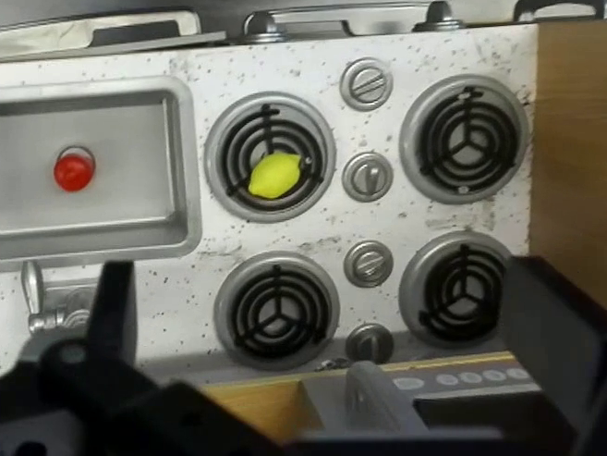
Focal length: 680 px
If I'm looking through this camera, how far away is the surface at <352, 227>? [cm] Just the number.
72.7

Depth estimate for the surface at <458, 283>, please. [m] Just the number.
0.764

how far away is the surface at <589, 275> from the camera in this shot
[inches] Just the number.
27.0

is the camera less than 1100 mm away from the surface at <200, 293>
yes

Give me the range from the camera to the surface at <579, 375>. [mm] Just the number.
140

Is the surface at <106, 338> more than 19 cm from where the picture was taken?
no

